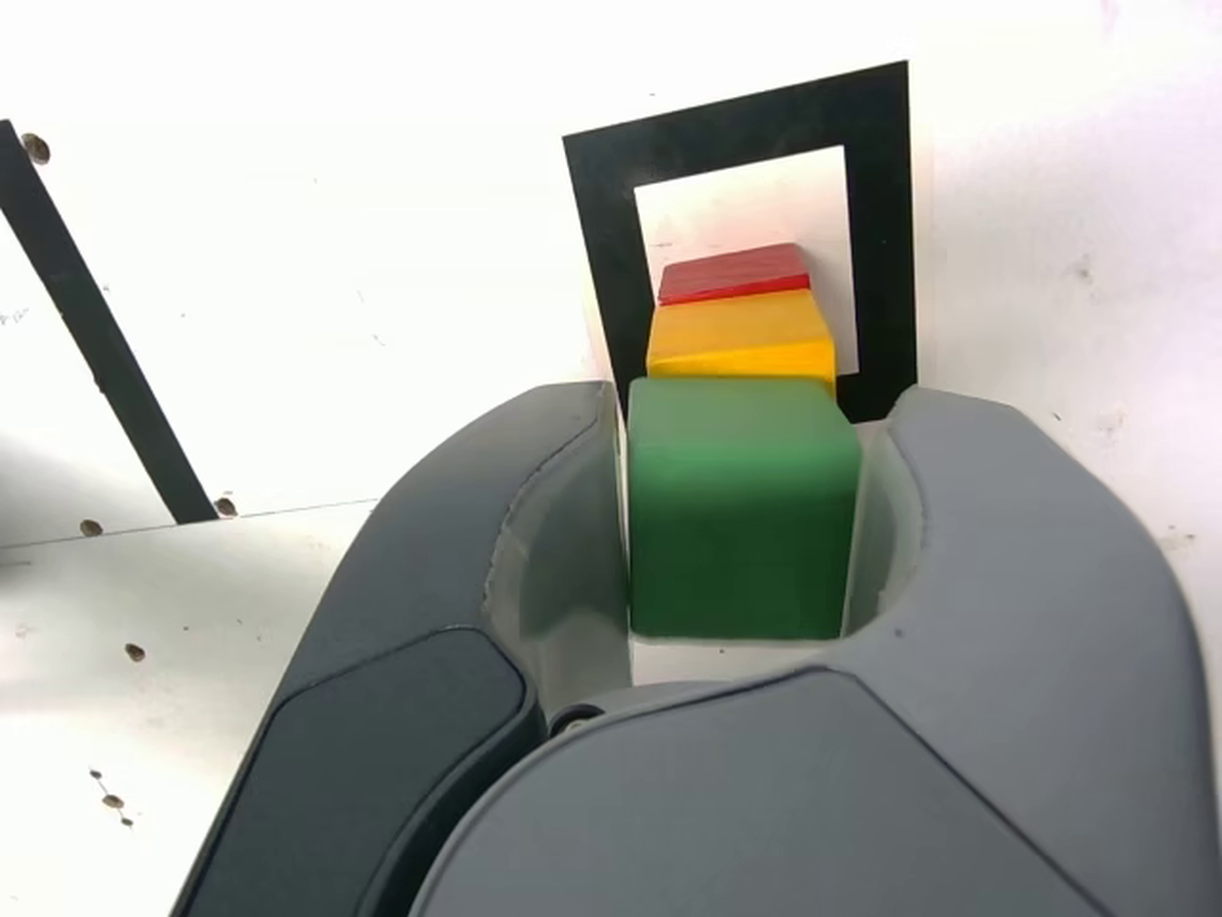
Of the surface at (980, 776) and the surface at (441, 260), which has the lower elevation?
the surface at (441, 260)
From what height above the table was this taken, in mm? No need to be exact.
approximately 236 mm
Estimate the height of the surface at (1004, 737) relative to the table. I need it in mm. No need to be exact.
approximately 193 mm
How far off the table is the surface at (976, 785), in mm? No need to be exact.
approximately 197 mm
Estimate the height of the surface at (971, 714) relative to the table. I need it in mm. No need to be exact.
approximately 191 mm
